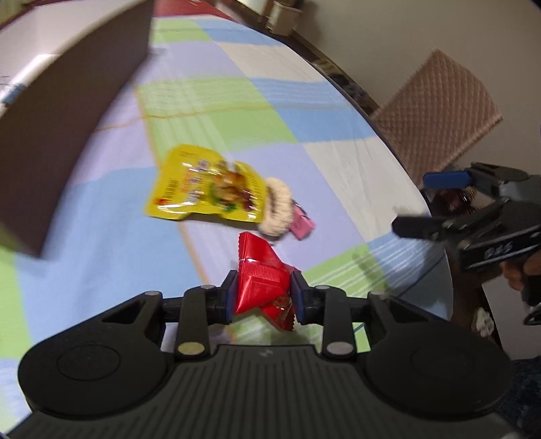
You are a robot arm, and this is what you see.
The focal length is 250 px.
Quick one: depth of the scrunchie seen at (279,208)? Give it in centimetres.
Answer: 21.2
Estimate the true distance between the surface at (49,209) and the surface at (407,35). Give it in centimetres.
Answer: 241.1
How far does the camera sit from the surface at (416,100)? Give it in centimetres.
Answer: 88.7
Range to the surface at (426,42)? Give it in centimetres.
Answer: 136.0
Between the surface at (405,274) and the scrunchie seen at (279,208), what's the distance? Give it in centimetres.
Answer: 17.6
